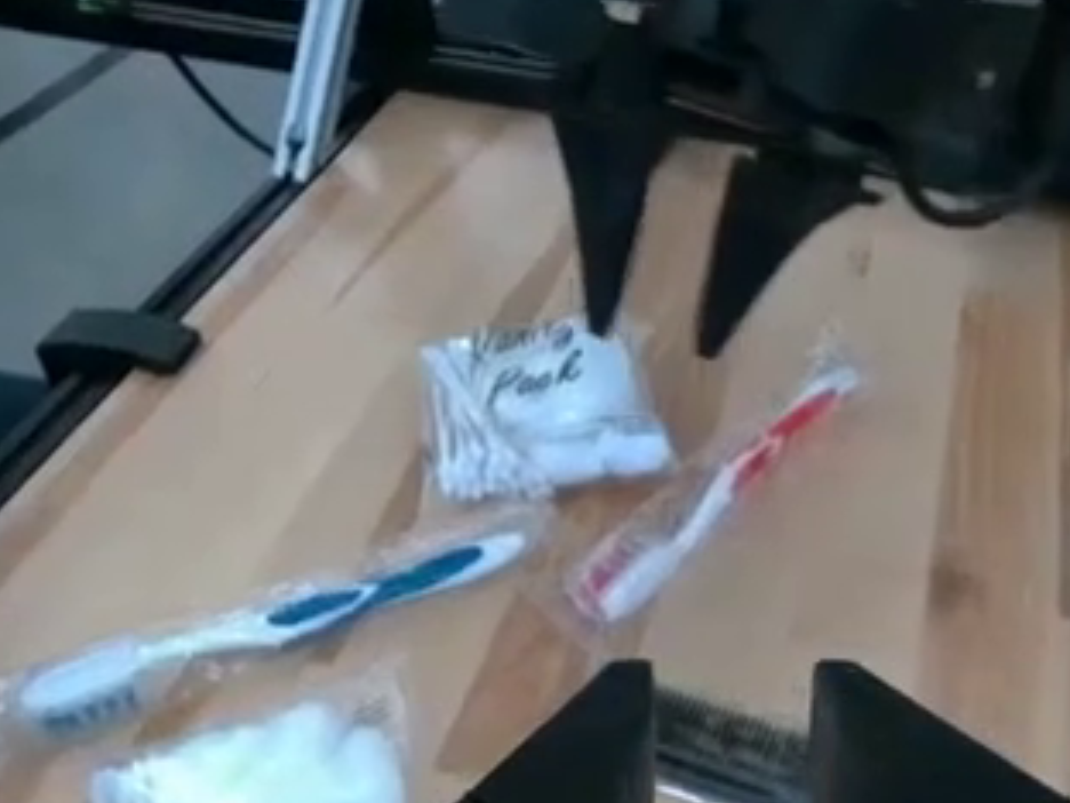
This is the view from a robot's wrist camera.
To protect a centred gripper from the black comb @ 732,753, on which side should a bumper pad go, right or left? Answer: right
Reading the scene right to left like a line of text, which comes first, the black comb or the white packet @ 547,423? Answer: the black comb
